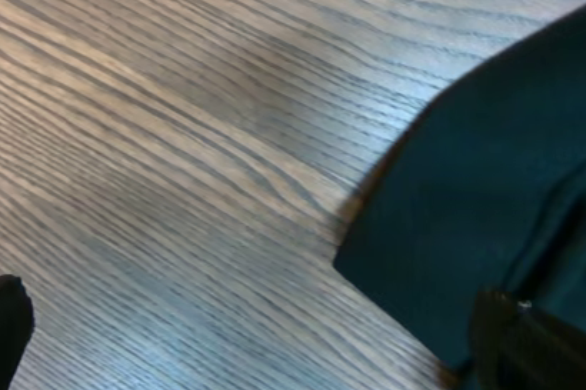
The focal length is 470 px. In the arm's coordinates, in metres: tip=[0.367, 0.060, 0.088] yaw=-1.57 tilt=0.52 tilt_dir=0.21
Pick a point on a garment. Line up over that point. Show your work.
Garment: pixel (536, 202)
Where the gripper would land: (276, 235)
Gap right in the picture ≈ 0.096 m
Gap up in the picture ≈ 0.016 m
Picture right, in the arm's axes = (cos(yaw), sin(yaw)) = (cos(-1.57), sin(-1.57)) = (0.001, -1.000)
Picture up, in the arm's axes = (-sin(yaw), cos(yaw)) = (1.000, 0.001)
Move = gap right · picture right + gap up · picture up = 0.096 · (0.001, -1.000) + 0.016 · (1.000, 0.001) = (0.016, -0.096) m
Target = tip + move = (0.367, 0.060) + (0.016, -0.096) = (0.383, -0.036) m
Distance to move = √(0.016² + (-0.096)²) = 0.097 m
Already lined up (within 0.02 m)? 0.097 ≥ 0.02, so no
